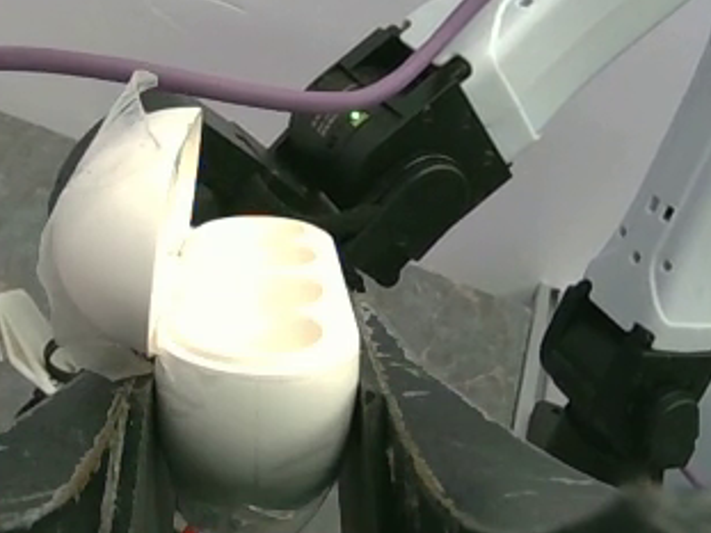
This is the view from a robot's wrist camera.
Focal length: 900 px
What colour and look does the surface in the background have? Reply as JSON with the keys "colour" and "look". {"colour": "grey", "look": "mottled, stone-like"}
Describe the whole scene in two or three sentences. A rounded white object with several hollows in its top sits between dark, worn gripper fingers, with another rounded white piece wrapped in thin translucent material beside it. Behind them are white and black robot arm parts, and a purple cable runs across the top. The background has a mottled grey surface and a pale wall.
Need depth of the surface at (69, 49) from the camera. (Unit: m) 0.880
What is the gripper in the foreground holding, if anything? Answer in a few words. A rounded white object with hollows
